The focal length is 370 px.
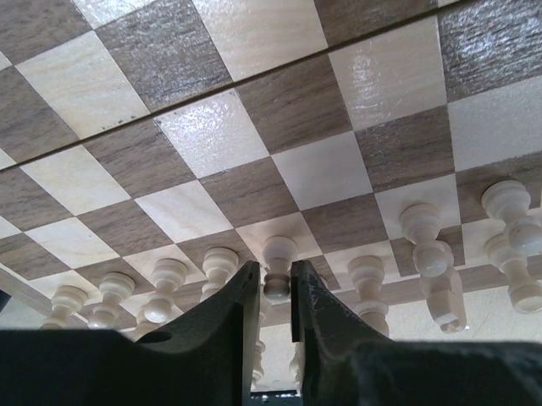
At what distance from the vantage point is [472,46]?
0.099m

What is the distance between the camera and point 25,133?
0.134 metres

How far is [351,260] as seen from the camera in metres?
0.170

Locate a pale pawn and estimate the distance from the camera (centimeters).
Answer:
(279, 255), 16.0 centimeters

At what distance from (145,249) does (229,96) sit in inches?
3.65

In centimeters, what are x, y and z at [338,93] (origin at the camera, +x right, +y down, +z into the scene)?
(2.1, -3.4, 11.3)

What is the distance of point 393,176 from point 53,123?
12.1 cm

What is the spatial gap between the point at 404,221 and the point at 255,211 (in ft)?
0.200

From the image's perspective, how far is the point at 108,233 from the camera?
0.168m

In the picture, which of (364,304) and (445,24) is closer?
(445,24)

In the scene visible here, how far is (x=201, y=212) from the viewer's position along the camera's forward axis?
15.5 cm

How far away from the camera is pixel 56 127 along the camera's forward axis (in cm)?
13.1

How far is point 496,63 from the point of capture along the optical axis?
3.98 inches

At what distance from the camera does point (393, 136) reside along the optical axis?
0.398ft

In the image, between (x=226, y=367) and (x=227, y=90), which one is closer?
(x=226, y=367)

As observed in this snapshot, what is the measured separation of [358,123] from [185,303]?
14.2 cm

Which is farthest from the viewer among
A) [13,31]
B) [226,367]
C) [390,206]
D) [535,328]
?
[535,328]

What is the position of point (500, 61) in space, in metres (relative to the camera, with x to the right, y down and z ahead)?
(0.067, -0.041, 0.101)
